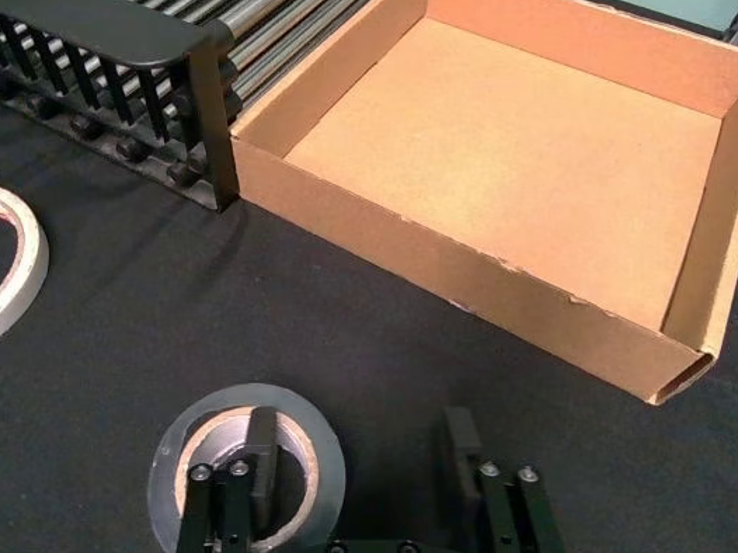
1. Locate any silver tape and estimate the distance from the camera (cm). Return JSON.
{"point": [320, 430], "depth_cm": 19}
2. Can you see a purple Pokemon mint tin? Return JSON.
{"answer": false}
